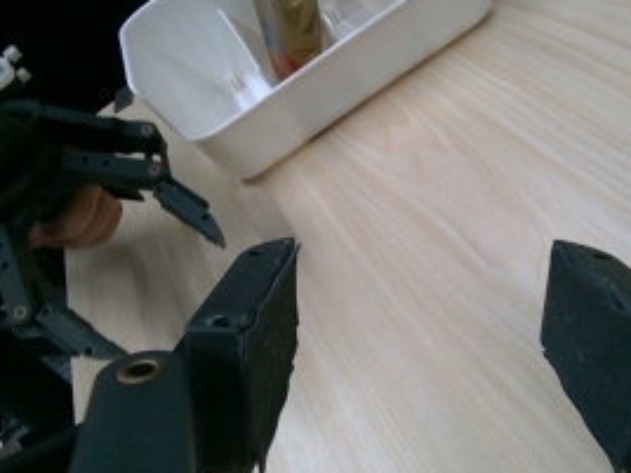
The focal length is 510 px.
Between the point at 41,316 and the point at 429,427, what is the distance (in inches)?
6.93

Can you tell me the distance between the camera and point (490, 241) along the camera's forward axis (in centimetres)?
23.3

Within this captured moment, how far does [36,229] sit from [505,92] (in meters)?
0.274

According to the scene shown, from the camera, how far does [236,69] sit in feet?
1.406

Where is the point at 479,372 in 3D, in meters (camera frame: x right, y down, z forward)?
(0.066, 0.055, 0.200)

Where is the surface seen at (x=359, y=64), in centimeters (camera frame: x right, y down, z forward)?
(2.7, -10.6, 31.5)

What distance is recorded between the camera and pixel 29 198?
0.861 feet

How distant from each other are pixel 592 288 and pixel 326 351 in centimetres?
17.8

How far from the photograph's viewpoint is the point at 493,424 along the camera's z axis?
186 millimetres

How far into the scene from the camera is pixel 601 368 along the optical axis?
7.5cm

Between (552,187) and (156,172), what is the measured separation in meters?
0.192

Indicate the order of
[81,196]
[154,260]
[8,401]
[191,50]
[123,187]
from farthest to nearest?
1. [8,401]
2. [191,50]
3. [154,260]
4. [81,196]
5. [123,187]

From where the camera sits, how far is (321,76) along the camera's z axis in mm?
311

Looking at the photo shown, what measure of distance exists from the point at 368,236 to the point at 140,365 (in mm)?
210

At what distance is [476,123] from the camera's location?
28.3 cm

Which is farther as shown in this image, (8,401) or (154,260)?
(8,401)

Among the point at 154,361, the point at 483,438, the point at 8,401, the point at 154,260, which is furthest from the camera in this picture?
the point at 8,401

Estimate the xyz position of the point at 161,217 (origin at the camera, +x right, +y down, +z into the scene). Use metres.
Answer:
(-0.112, -0.014, 0.389)

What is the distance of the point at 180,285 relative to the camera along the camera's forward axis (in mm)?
331

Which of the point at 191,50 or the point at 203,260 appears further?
the point at 191,50

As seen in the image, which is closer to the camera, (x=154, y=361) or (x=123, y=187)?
(x=154, y=361)

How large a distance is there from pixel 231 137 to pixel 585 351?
267 mm

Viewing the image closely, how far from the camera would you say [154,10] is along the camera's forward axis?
38.8 cm
